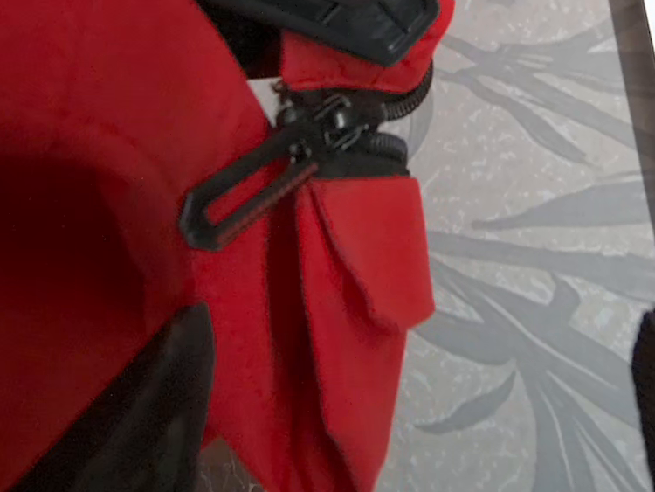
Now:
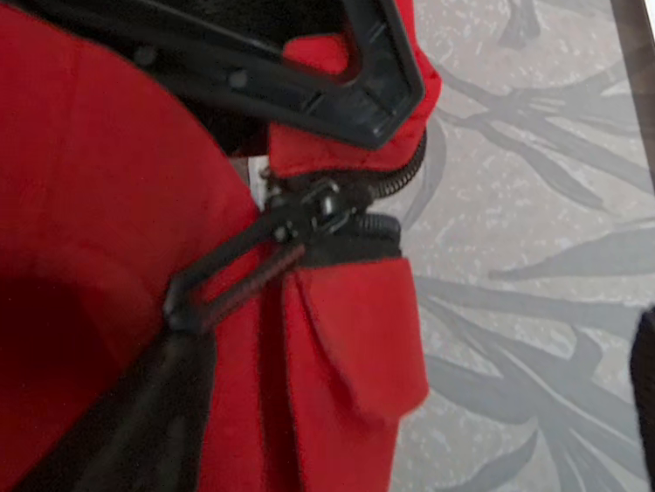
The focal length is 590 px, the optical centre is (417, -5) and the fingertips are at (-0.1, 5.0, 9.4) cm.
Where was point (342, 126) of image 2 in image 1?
[357, 39]
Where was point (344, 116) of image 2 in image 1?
[359, 30]
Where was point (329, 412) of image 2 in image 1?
[343, 317]
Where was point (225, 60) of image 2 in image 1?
out of view
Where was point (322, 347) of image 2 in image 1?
[337, 254]
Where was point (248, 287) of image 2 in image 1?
[262, 203]
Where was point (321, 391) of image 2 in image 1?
[336, 298]
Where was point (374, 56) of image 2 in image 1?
out of view
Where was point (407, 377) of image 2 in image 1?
[417, 290]
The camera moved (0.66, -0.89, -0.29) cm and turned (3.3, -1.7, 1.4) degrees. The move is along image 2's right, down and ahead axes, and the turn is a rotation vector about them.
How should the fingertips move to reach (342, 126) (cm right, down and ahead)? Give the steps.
Match in image 1: (357, 39)
Lens distortion: small, but non-square pixels can throw off triangulation
Depth ≈ 10.4 cm
Right of the camera = (x - centre x) · depth / focal length = (342 - 417) · 10.4 / 590 = -1.3 cm
Down from the camera = (y - centre y) · depth / focal length = (126 - (-5)) · 10.4 / 590 = 2.3 cm
From the fingertips = (right, down, depth) - fingertips = (-1.3, 2.3, 10.4) - (-0.1, 5.0, 9.4) = (-1.2, -2.7, 1.0) cm
Is that point where the fingertips would close? no
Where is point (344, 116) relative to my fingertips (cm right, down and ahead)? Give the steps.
Match in image 1: (359, 30)
Lens distortion: small, but non-square pixels can throw off triangulation
Depth ≈ 10.5 cm
Right of the camera ≈ -1.3 cm
Down from the camera ≈ 2.0 cm
From the fingertips = (right, down, depth) - fingertips = (-1.3, 2.0, 10.5) - (-0.1, 5.0, 9.4) = (-1.2, -3.0, 1.1) cm
Is that point where the fingertips would close? no
